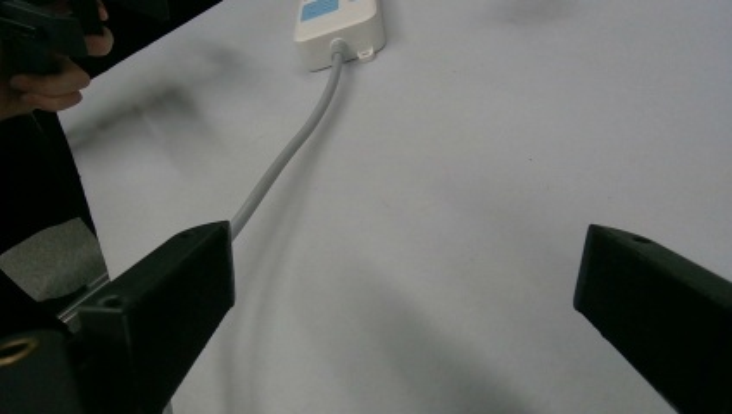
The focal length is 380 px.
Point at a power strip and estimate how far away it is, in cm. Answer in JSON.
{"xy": [346, 21], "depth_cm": 28.6}
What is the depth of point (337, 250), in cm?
19.2
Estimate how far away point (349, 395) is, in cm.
14.7
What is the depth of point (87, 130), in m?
0.388
